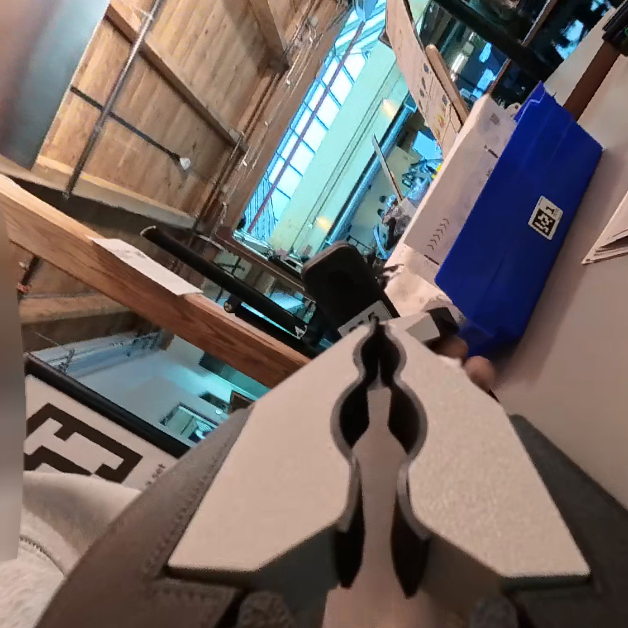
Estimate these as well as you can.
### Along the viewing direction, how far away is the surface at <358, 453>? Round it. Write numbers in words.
twenty-nine inches

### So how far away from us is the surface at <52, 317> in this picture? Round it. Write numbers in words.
one hundred seventy-nine inches

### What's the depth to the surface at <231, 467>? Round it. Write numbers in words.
three inches

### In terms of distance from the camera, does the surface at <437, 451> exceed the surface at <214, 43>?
no

